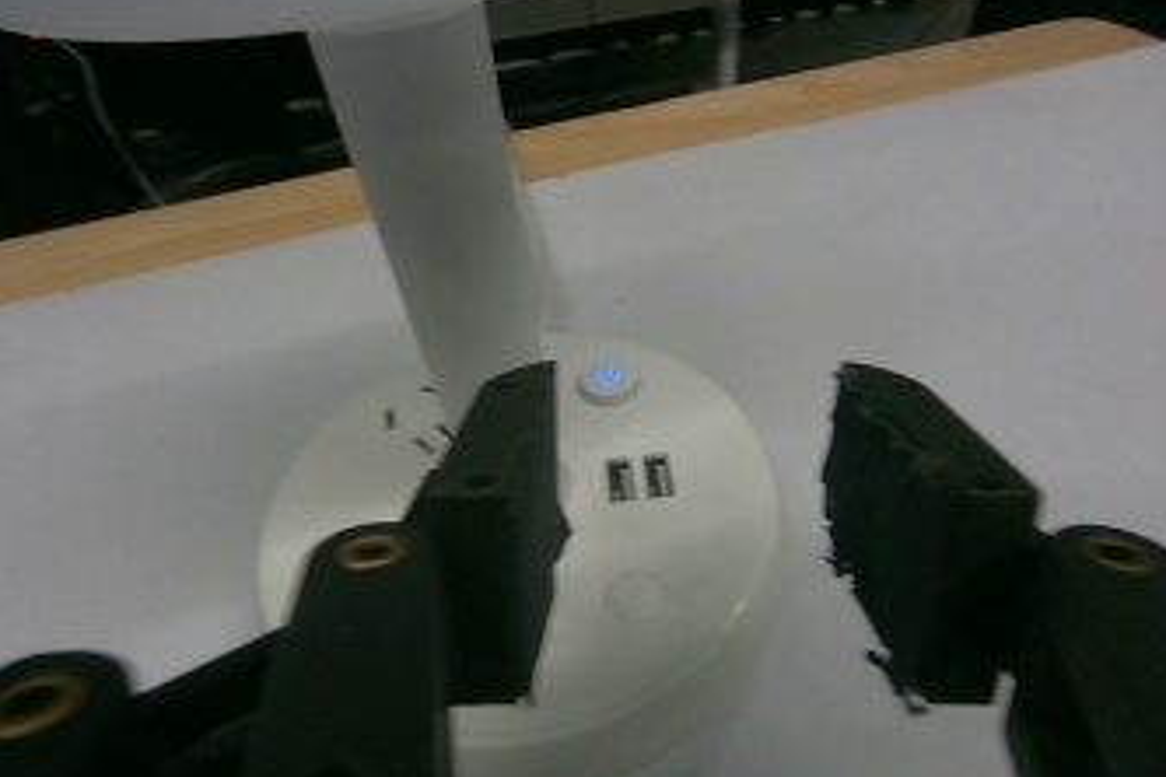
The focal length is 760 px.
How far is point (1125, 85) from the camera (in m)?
0.374
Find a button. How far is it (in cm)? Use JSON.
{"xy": [611, 379], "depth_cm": 19.3}
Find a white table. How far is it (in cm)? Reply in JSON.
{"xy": [1115, 243], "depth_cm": 28.0}
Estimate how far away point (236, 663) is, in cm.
6.9
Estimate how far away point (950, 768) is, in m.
0.152
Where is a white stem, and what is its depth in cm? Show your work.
Position in the image: (432, 190)
Edge pixels: (378, 227), (521, 180)
Size in pixels = √((521 - 378)² + (227 - 180)²) = 151 px
Real size ≈ 2.3 cm
Distance = focal length × real size / size in pixels = 760 × 2.3 / 151 = 11.6 cm
